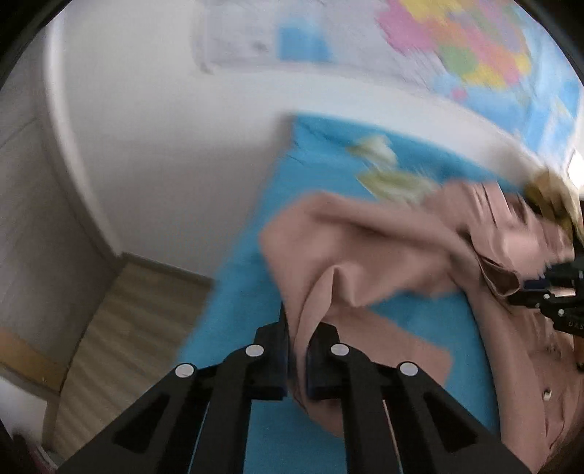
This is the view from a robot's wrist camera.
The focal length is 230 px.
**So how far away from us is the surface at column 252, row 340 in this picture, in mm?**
141 millimetres

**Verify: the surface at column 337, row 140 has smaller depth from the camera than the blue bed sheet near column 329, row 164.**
No

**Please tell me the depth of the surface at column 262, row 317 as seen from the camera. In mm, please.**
153 millimetres

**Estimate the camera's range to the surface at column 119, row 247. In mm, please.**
894 millimetres

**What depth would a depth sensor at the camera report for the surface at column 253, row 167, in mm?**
480 millimetres

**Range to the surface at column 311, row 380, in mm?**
65 millimetres

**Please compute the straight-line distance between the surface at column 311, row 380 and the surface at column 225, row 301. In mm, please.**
111 millimetres

